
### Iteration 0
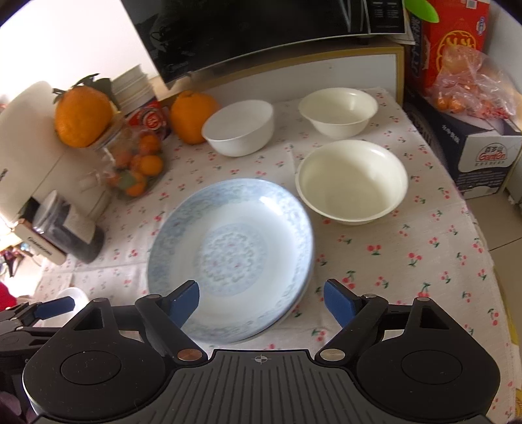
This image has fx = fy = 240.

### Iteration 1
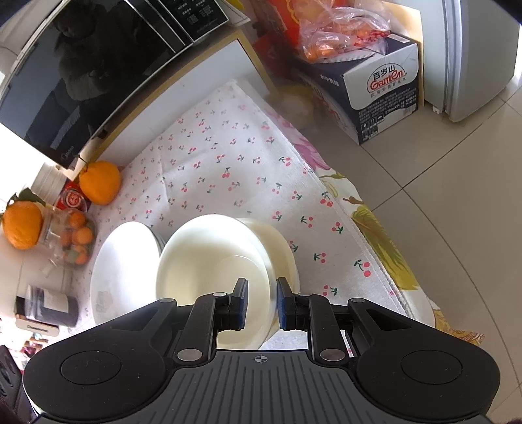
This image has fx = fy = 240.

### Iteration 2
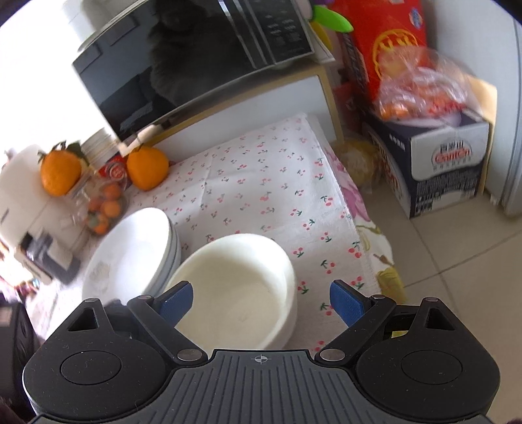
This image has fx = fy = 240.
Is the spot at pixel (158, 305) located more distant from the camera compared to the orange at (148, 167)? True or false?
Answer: false
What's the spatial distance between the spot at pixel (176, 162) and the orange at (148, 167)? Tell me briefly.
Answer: ~10.6 cm
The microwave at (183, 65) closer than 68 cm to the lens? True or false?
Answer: true
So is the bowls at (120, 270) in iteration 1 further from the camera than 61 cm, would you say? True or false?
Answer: false
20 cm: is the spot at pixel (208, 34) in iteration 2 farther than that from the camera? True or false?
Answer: true
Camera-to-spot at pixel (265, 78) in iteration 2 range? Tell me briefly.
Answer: Depth: 45.8 cm.
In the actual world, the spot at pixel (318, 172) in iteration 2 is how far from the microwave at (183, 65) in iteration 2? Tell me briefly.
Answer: Around 32.2 cm.
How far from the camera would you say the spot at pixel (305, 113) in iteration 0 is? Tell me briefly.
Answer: Close to 32.2 cm.
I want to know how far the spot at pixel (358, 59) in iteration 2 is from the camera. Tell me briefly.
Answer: That's 46.6 cm.
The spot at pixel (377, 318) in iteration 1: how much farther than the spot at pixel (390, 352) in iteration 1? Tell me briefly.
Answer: Roughly 2.1 cm farther from the camera.
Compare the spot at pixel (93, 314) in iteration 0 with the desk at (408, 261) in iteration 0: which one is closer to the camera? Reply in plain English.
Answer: The spot at pixel (93, 314) in iteration 0, by the look of it.
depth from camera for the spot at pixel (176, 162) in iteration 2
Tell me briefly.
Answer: It's roughly 55.1 cm from the lens.
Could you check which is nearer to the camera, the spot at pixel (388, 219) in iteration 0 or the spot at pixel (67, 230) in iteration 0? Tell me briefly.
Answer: the spot at pixel (388, 219) in iteration 0
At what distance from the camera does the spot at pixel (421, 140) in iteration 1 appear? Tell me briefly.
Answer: I'd estimate 52.7 cm.
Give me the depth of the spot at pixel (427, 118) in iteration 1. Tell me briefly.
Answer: The depth is 53.5 cm.
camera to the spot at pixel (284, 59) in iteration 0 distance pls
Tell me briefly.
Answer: It's about 37.4 cm away.
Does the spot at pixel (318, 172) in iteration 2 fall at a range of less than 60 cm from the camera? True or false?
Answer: true
